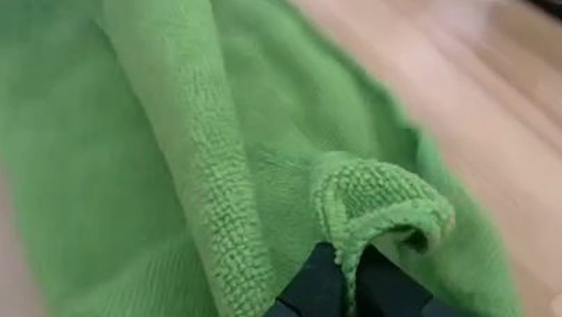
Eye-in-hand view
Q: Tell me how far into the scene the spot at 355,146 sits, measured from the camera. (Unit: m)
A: 0.19
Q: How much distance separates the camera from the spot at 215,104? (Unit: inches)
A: 6
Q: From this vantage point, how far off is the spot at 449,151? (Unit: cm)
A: 19
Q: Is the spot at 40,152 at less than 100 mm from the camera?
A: no
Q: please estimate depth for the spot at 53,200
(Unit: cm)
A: 18
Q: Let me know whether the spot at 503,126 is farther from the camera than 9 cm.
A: yes
